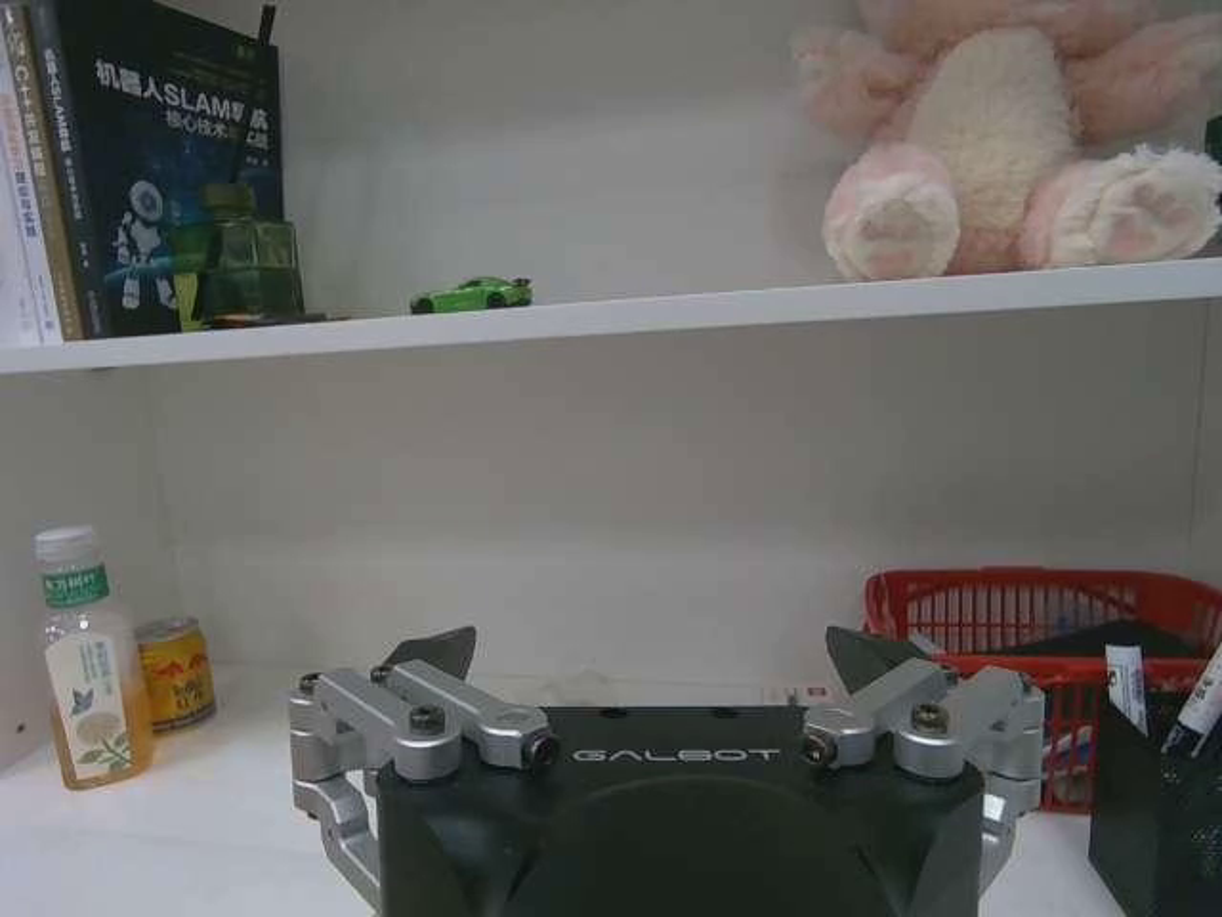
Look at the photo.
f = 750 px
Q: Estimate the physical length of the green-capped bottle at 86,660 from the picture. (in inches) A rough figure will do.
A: 8
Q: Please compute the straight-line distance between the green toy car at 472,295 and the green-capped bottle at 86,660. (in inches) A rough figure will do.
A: 16
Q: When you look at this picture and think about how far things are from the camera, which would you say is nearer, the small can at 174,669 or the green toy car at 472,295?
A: green toy car
